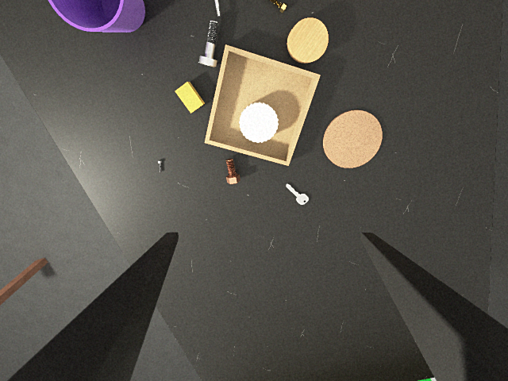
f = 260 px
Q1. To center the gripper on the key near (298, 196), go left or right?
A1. right

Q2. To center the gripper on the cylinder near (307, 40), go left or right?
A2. right

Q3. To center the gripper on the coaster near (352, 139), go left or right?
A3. right

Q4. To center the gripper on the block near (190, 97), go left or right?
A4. left

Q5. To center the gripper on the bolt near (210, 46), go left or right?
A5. left

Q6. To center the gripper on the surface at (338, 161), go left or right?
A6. right

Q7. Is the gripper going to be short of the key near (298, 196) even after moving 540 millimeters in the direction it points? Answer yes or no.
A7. no

